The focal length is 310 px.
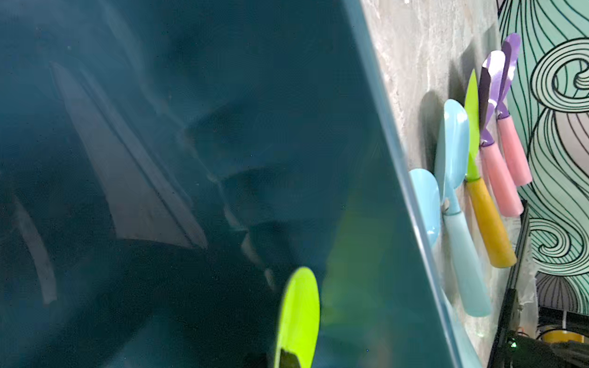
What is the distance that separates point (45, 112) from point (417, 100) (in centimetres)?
26.0

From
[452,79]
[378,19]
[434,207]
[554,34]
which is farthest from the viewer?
[554,34]

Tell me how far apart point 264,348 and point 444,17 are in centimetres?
32.9

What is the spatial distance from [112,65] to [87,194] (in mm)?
34

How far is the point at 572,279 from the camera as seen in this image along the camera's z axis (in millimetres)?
721

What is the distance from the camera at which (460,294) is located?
1.127ft

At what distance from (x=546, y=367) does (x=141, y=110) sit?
57.3 centimetres

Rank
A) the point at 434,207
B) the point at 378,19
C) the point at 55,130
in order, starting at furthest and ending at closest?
the point at 434,207 > the point at 378,19 > the point at 55,130

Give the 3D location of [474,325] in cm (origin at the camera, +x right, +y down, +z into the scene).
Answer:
(21.7, 16.1, 39.8)

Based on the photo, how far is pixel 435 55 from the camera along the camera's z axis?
0.990 feet

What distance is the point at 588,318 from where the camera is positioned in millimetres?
741

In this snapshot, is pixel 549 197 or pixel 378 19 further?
pixel 549 197

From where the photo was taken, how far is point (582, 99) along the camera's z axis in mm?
553

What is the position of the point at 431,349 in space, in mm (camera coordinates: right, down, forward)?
(54, 61, 128)

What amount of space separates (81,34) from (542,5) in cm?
65.4

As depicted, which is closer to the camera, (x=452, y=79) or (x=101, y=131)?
(x=101, y=131)

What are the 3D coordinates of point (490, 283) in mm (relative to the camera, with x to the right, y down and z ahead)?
(270, 130, 459)

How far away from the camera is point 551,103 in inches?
22.68

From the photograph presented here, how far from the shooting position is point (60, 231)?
8.1 cm

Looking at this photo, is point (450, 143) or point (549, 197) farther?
point (549, 197)

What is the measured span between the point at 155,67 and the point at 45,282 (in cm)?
6.3

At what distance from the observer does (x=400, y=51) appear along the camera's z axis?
247mm

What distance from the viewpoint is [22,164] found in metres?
0.072
